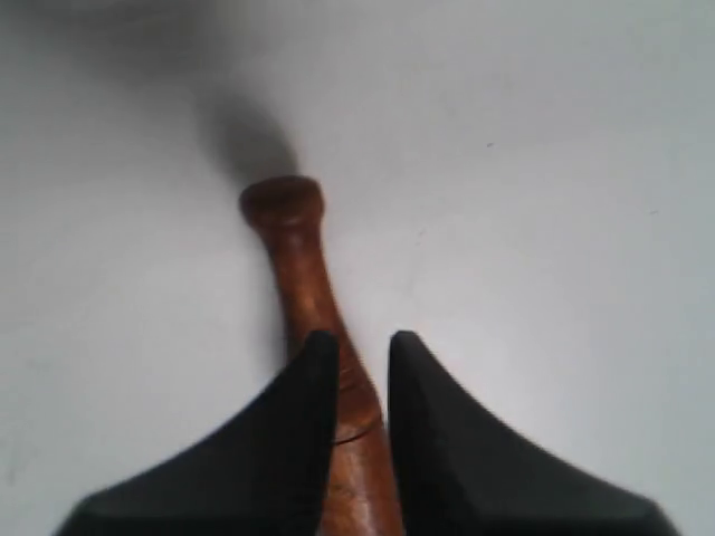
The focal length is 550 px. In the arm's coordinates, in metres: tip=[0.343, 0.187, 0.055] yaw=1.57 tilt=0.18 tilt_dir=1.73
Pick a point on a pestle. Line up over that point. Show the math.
Pestle: pixel (293, 251)
Going straight down, the gripper lands at: (331, 307)
Offset right in the picture ≈ -0.011 m
Offset up in the picture ≈ 0.018 m
Picture right, in the arm's axes = (cos(yaw), sin(yaw)) = (cos(1.57), sin(1.57)) = (0.001, 1.000)
Picture up, in the arm's axes = (-sin(yaw), cos(yaw)) = (-1.000, 0.001)
Move = offset right · picture right + offset up · picture up = -0.011 · (0.001, 1.000) + 0.018 · (-1.000, 0.001) = (-0.018, -0.011) m
Target = tip + move = (0.343, 0.187) + (-0.018, -0.011) = (0.325, 0.176) m
Distance to move = √((-0.018)² + (-0.011)²) = 0.021 m
Lined up before the move (within 0.02 m)? 0.021 ≥ 0.02, so no
